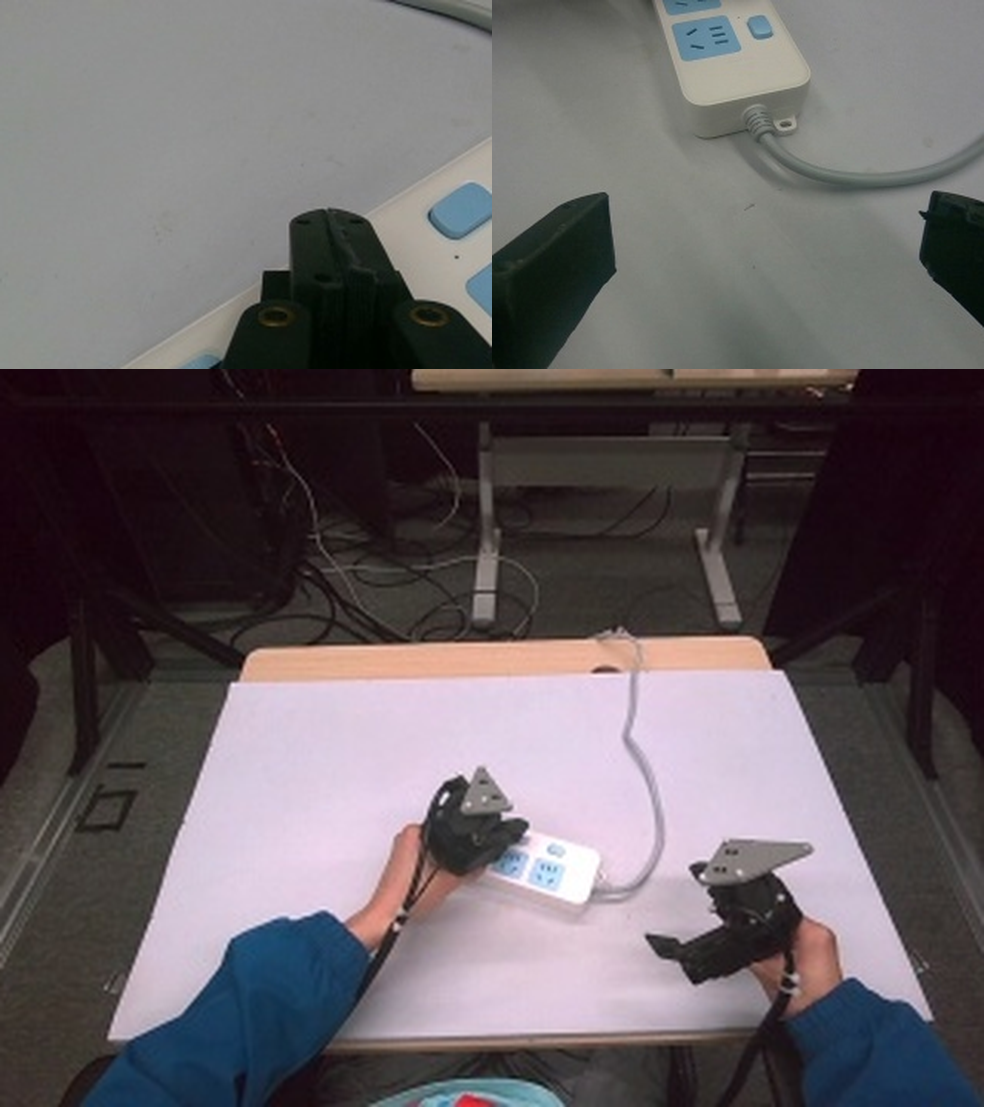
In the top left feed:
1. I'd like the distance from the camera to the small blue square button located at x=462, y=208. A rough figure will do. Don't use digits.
eleven centimetres
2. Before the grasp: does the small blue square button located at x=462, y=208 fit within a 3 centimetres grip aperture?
yes
